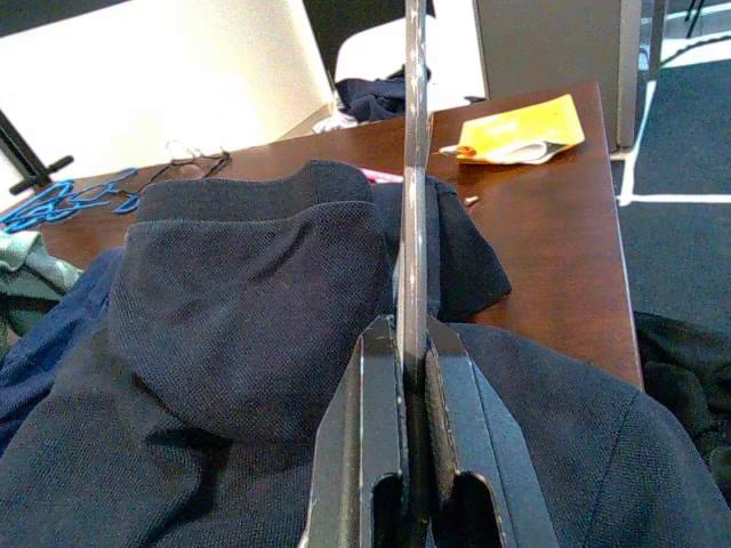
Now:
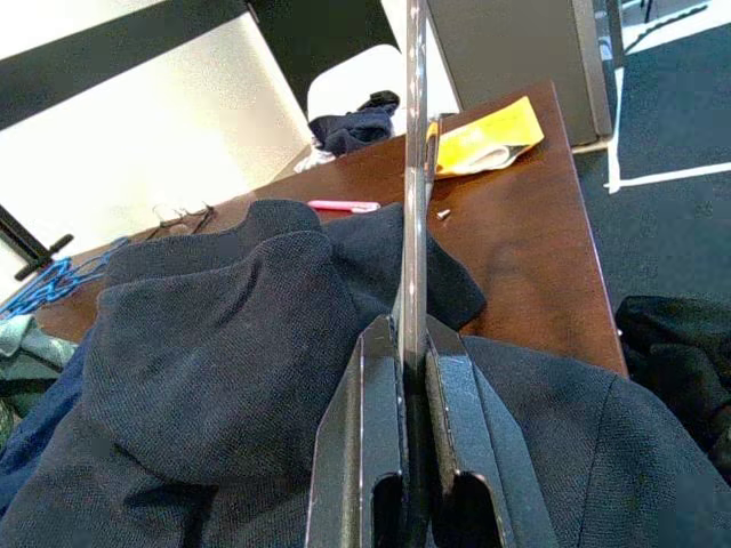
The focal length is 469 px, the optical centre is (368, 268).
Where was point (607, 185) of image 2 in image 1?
[618, 197]
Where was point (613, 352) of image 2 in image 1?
[632, 364]
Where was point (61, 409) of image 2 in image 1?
[62, 332]
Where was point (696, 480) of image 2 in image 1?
[706, 504]
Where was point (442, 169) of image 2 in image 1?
[475, 154]
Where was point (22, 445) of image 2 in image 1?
[22, 362]
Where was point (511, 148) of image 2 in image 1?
[548, 145]
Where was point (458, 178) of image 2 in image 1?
[490, 166]
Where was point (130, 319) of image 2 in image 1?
[164, 257]
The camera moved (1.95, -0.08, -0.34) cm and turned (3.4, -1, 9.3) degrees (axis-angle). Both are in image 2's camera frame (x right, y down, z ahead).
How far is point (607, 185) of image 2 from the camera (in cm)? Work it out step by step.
In image 1: (618, 197)
Lens distortion: small
With the camera's turn undone = (618, 197) rotated by (-3.4, 1, -9.3) degrees = (614, 185)
Parallax in x = 614 − 607 = 7 px, too small to triangulate
Depth ≈ 131.2 cm
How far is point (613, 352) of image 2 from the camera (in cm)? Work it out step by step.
In image 1: (632, 364)
Lens distortion: small
With the camera's turn undone = (632, 364) rotated by (-3.4, 1, -9.3) degrees = (661, 349)
Parallax in x = 661 − 613 = 48 px
Pixels from centre = 661 − 368 = 293 px
Depth = (focal length × move right − pixels from centre × move ahead) / parallax = (469 × 1.95 − 293 × (-0.34)) / 48 = (914.55 − (-99.62)) / 48 = 1014.17 / 48 = 21.1 cm
